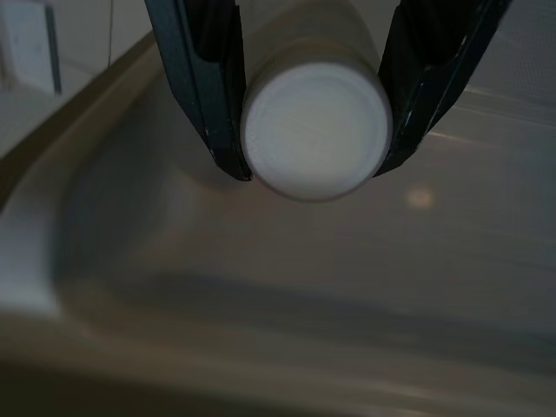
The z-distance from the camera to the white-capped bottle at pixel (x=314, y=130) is 7.8cm.
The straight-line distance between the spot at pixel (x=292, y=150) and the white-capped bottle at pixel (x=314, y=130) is 0.7cm.
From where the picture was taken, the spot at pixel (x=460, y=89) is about 7.3cm away.
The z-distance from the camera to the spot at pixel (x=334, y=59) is 7.2cm.
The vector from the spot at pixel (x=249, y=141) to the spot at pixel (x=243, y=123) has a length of 0.4cm.
